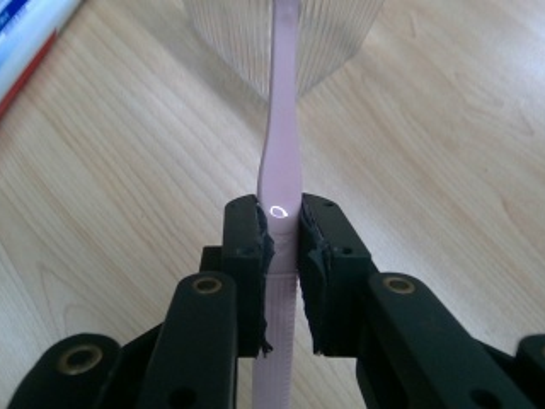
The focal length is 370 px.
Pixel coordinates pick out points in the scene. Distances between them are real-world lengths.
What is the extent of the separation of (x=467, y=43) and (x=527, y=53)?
40 millimetres

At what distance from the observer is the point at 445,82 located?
254 millimetres

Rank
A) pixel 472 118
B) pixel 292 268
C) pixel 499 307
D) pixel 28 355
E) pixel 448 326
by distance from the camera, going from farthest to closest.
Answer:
pixel 472 118 > pixel 499 307 > pixel 28 355 > pixel 292 268 > pixel 448 326

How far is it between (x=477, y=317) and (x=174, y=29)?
0.871 feet

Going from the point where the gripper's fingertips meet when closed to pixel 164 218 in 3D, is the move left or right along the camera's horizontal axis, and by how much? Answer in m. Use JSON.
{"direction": "left", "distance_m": 0.066}

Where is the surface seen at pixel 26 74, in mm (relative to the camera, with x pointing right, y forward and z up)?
(-165, 234, 87)

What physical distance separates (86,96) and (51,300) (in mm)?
134

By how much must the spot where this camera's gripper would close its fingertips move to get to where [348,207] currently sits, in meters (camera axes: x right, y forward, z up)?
(0.045, 0.115, 0.007)

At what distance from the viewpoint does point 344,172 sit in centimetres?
23.3

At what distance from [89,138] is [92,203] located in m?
0.044

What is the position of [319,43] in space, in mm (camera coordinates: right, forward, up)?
(27, 216, 93)

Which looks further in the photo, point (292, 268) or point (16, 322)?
point (16, 322)

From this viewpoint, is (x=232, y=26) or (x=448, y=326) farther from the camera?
(x=232, y=26)

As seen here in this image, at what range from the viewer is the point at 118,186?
0.223 metres

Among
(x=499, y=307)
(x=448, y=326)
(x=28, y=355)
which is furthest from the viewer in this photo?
(x=499, y=307)

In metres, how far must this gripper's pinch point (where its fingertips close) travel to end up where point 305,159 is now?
0.129

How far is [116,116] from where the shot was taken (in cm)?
23.6

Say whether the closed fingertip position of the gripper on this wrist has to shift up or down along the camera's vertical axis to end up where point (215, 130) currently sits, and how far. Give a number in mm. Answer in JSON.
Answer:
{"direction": "up", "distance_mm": 56}

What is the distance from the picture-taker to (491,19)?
0.887 ft

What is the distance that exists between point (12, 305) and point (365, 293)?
0.699 ft

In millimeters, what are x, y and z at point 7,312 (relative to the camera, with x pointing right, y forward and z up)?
(-152, 199, -62)

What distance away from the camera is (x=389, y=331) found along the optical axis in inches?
2.50

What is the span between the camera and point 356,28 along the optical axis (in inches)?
9.27

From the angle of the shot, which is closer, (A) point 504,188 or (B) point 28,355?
(B) point 28,355

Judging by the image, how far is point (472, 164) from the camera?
23.9 centimetres

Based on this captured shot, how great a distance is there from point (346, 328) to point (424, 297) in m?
0.018

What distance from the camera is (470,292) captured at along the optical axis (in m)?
0.217
